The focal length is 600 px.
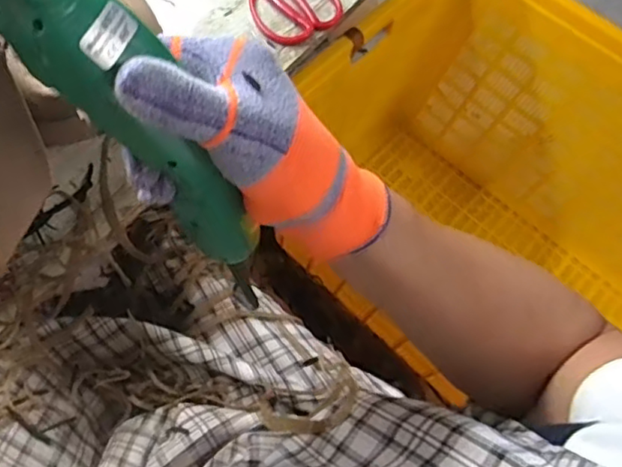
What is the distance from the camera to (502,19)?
1022 millimetres

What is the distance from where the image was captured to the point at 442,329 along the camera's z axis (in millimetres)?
358

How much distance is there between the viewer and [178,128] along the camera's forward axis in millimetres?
229

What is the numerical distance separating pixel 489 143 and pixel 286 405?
0.828 metres

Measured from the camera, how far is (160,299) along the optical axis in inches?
22.93

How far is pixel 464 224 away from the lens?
124.4 centimetres

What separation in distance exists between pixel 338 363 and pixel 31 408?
276mm

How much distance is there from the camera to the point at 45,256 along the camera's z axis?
501 millimetres

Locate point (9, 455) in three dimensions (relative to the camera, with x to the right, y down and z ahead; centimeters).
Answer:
(-23.9, 17.6, 45.4)

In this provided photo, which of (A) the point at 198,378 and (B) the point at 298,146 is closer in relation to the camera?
(B) the point at 298,146

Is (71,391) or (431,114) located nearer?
(71,391)

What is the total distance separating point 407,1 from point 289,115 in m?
0.810

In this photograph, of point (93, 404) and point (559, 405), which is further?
point (93, 404)

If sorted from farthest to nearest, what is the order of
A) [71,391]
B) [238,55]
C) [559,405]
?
[71,391], [559,405], [238,55]

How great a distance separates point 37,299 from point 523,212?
99.3 cm

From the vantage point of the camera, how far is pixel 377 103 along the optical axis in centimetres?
117.2

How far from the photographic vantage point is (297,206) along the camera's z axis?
0.928ft

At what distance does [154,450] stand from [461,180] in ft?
2.964

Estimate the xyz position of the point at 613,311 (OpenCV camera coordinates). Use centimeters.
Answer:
(53.5, 13.4, 125.3)

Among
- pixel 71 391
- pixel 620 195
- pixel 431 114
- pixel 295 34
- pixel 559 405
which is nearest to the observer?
pixel 559 405

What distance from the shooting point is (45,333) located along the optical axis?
0.505 m

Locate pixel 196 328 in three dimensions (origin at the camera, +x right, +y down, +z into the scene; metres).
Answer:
(-0.112, 0.090, 0.574)

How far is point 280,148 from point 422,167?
3.397 feet
